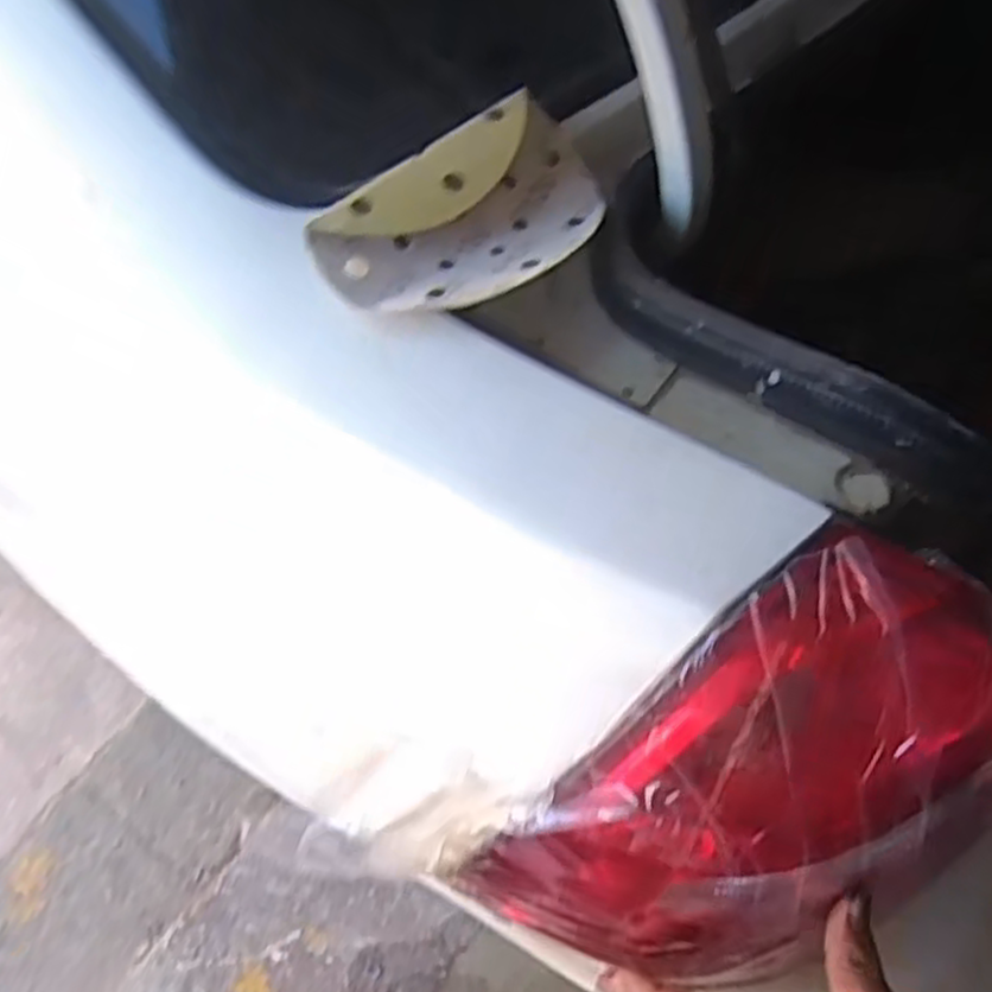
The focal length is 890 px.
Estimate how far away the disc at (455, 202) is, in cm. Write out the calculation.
Endpoints: (341, 297), (576, 151)
Real size ≈ 13.0 cm
Size in pixels = √((576 − 341)² + (297 − 151)²) = 277 px
Depth = focal length × real size / size in pixels = 890 × 13.0 / 277 = 41.8 cm
